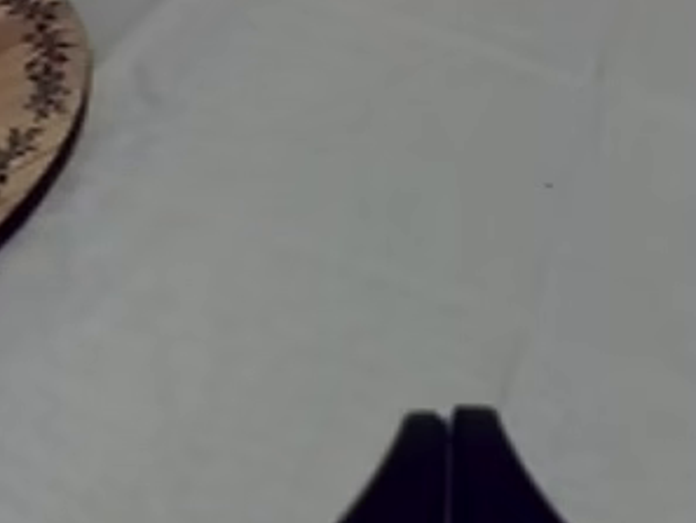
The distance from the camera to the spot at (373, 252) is 14.1 in.
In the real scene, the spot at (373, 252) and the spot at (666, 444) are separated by 5.3 in, point to point.
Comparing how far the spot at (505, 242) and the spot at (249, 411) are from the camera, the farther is the spot at (505, 242).
